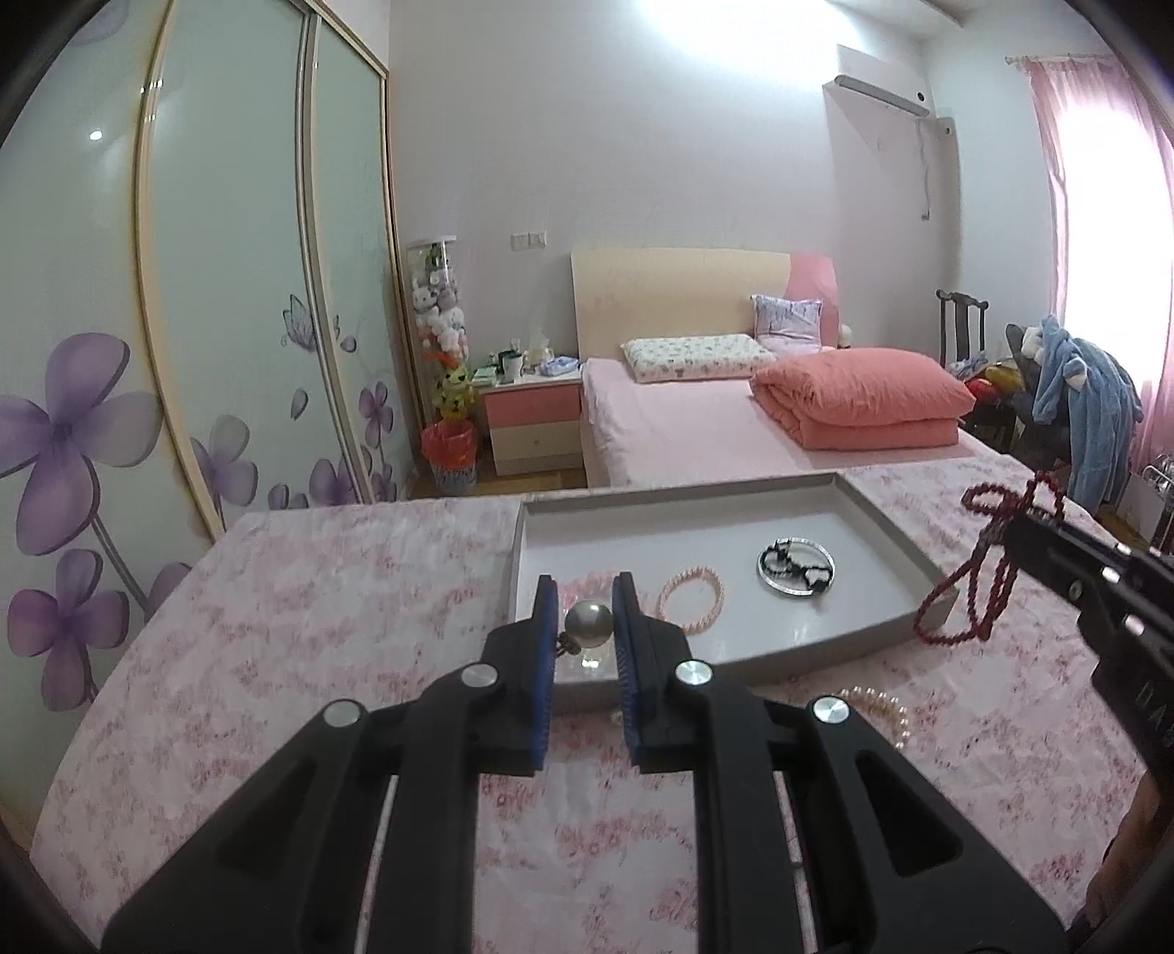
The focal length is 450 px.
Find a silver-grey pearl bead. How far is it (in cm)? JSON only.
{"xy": [589, 624], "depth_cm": 11.5}
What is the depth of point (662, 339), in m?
2.103
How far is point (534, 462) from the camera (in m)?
2.140
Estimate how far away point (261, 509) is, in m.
0.963
